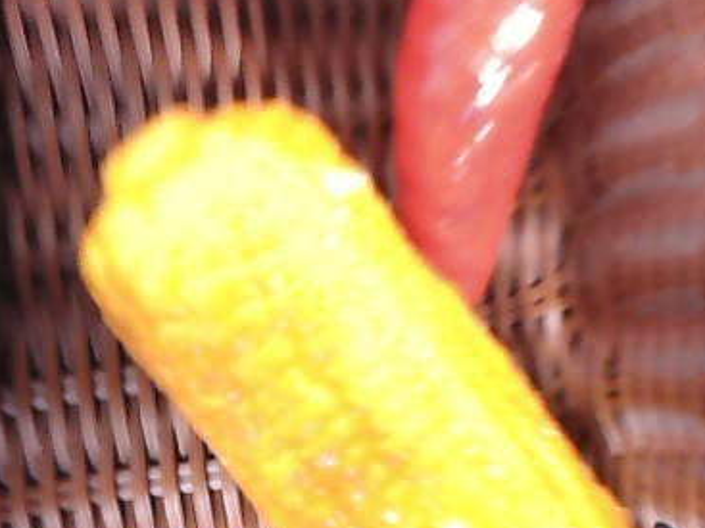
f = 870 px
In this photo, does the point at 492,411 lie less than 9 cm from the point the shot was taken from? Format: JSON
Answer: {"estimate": false}
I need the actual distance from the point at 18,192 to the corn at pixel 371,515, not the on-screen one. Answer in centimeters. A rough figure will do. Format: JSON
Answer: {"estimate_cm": 9}
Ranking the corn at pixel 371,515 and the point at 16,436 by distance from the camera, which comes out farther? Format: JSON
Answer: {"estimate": "point at 16,436"}
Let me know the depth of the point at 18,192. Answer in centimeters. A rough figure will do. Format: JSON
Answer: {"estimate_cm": 16}
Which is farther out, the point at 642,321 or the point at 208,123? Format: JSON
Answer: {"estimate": "point at 642,321"}
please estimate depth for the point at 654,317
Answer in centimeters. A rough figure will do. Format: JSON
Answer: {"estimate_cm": 16}
